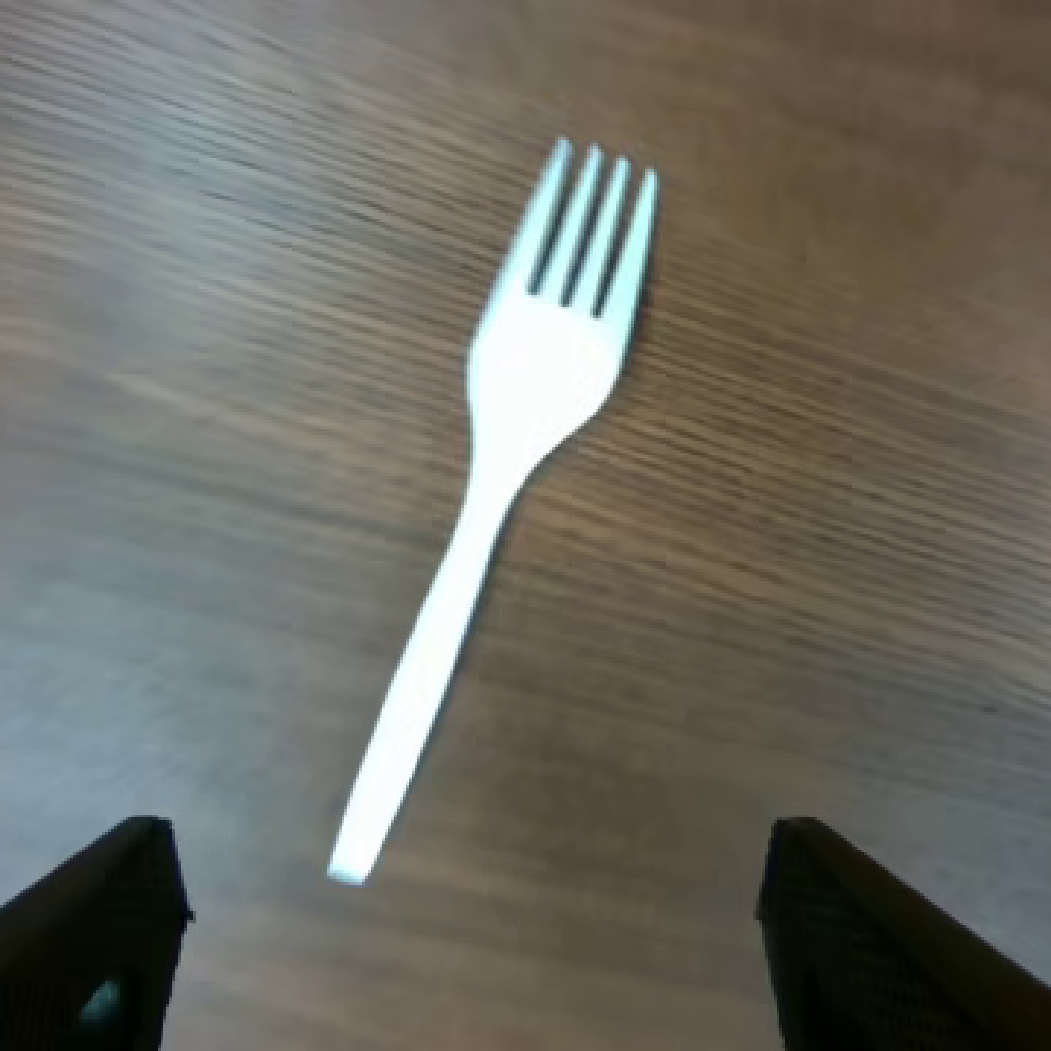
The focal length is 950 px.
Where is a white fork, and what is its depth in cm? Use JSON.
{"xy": [559, 310], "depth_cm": 17.5}
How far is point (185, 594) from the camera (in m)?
0.21
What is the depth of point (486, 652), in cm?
21.0
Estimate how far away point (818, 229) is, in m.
0.19
